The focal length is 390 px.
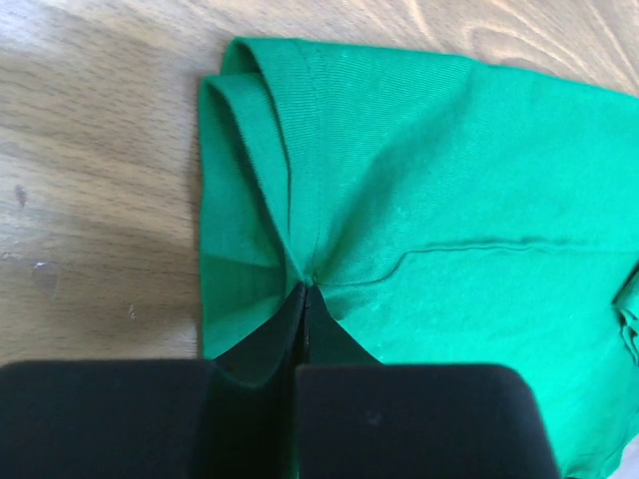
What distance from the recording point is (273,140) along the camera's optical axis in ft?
0.407

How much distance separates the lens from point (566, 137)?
205 millimetres

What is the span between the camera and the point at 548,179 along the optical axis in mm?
209

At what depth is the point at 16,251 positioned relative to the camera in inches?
4.24

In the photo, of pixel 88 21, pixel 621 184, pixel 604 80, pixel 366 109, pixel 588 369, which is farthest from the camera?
pixel 588 369

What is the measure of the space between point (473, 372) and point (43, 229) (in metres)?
0.120

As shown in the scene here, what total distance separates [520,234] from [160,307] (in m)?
0.188

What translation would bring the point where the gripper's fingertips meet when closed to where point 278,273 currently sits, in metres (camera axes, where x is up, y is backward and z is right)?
(0.007, 0.001, -0.010)

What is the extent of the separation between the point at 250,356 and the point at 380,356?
0.126 meters

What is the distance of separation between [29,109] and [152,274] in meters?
0.057

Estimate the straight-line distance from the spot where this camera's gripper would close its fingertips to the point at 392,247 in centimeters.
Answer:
4.3

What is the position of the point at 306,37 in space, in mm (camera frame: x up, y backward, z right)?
(67, -126, -5)

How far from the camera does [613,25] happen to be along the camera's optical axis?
0.200m

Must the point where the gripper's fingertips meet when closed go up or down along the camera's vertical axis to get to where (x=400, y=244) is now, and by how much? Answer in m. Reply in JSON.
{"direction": "up", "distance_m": 0.018}

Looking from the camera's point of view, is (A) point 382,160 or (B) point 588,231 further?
(B) point 588,231

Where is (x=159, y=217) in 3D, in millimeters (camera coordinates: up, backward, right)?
(9, -123, -52)

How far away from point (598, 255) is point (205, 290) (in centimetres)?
27.3

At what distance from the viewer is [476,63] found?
0.160m

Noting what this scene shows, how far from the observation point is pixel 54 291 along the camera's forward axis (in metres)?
0.116

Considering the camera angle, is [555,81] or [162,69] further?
[555,81]

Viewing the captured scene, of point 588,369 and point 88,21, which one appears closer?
point 88,21

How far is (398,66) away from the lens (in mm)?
140

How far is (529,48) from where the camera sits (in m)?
0.176

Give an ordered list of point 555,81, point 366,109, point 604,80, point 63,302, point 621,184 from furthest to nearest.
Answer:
1. point 621,184
2. point 604,80
3. point 555,81
4. point 366,109
5. point 63,302

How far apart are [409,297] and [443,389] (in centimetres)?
16.2

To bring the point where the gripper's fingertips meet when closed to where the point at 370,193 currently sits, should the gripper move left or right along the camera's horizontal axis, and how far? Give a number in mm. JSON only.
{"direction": "right", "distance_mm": 25}

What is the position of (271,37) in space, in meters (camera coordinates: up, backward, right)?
(0.064, -0.120, -0.016)
